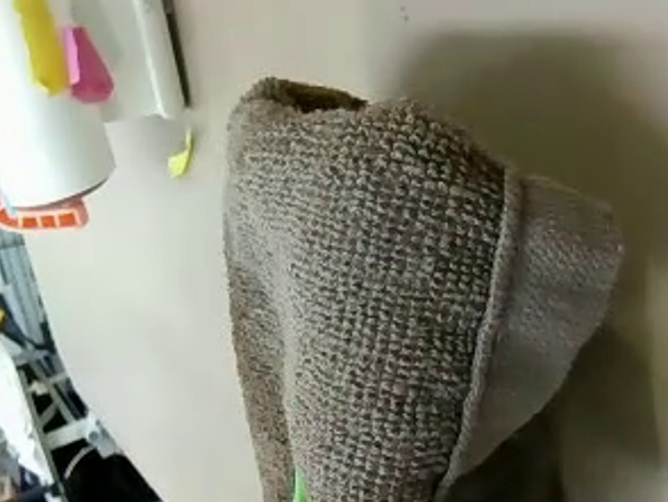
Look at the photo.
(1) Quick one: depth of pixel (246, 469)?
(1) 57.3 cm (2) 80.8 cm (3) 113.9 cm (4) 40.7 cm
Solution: (4) 40.7 cm
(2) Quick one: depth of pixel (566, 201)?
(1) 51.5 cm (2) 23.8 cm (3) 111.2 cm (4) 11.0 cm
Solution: (4) 11.0 cm
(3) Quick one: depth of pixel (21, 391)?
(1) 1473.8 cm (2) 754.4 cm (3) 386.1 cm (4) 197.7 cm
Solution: (4) 197.7 cm
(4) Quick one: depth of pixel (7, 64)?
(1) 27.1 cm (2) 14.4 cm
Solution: (1) 27.1 cm
